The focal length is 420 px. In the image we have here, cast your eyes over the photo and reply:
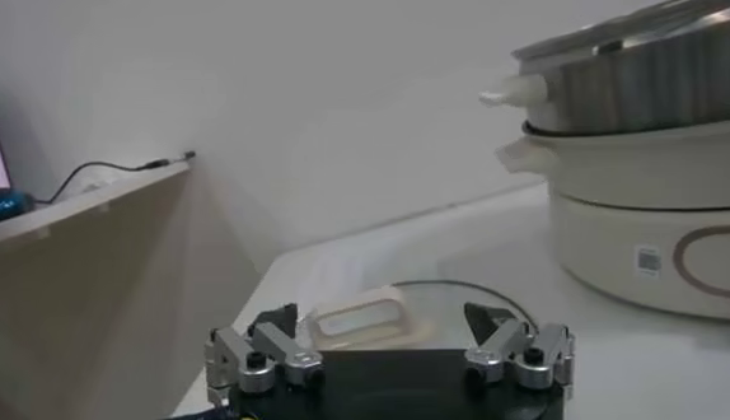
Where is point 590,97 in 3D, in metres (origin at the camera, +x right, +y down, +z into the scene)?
(0.159, -0.079, 0.295)

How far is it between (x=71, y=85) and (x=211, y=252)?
14.72 inches

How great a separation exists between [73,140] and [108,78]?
5.42 inches

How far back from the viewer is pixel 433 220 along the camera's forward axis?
68.1 cm

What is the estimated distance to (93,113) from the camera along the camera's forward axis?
28.44 inches

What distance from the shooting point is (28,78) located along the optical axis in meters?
0.714

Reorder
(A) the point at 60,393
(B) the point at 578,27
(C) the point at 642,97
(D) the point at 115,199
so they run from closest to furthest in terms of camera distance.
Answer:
(C) the point at 642,97 → (D) the point at 115,199 → (B) the point at 578,27 → (A) the point at 60,393

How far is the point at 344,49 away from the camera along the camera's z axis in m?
0.662

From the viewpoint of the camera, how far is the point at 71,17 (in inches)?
26.76

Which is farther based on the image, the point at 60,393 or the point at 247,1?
the point at 60,393

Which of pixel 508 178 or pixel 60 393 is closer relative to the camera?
pixel 508 178

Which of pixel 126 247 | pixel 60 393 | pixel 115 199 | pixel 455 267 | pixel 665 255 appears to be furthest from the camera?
pixel 60 393

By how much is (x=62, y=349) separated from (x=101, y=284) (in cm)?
19.8

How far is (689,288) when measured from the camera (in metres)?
0.287

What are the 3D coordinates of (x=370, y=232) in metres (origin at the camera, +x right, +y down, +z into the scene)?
(0.009, 0.038, 0.714)

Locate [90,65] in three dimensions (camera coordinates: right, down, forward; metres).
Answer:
(-0.466, -0.245, 0.699)

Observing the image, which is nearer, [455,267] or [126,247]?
[455,267]

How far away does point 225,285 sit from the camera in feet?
2.618

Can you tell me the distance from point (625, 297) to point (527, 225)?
23.1 cm

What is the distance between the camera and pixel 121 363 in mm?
869

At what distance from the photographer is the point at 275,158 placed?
720 millimetres

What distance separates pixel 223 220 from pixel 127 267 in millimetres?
227

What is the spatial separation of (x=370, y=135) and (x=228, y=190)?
0.272 metres
